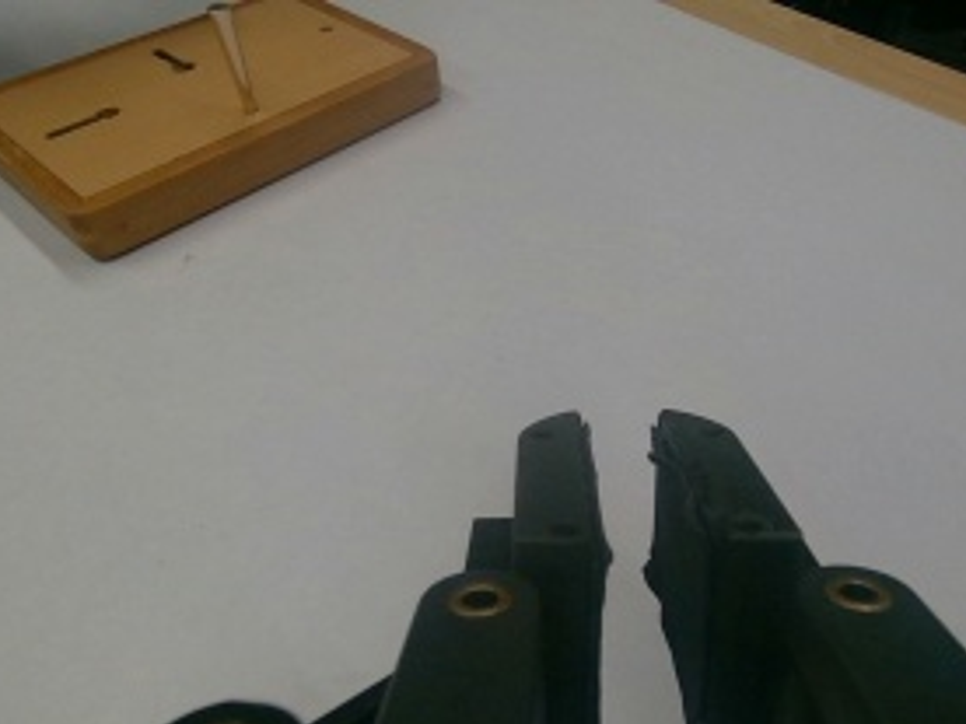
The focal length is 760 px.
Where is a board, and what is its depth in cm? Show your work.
Position in the image: (197, 106)
Edge pixels: (12, 186), (410, 41)
Apparent size = √((410 - 12)² + (186 - 41)²) = 424 px
True size ≈ 17.0 cm
Distance from the camera = focal length · true size / apparent size = 760 · 17.0 / 424 = 30.5 cm
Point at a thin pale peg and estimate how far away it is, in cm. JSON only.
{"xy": [232, 50], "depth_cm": 28.3}
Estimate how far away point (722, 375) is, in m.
0.24
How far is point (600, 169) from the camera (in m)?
0.31
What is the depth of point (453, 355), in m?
0.24
